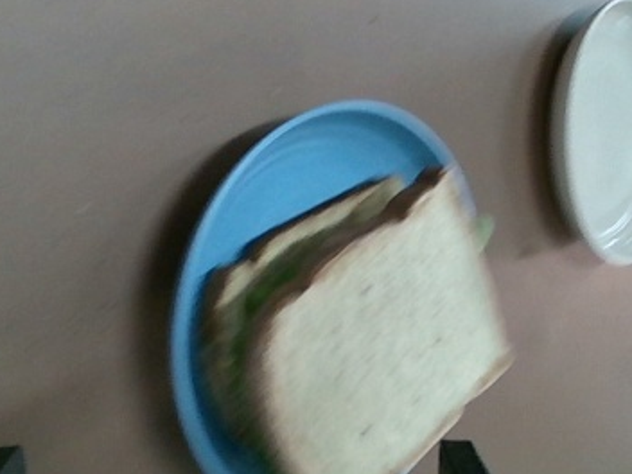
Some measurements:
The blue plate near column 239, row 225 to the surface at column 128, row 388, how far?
About 8.4 cm

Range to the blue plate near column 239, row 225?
About 31.1 cm

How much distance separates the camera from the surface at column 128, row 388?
About 28.7 cm

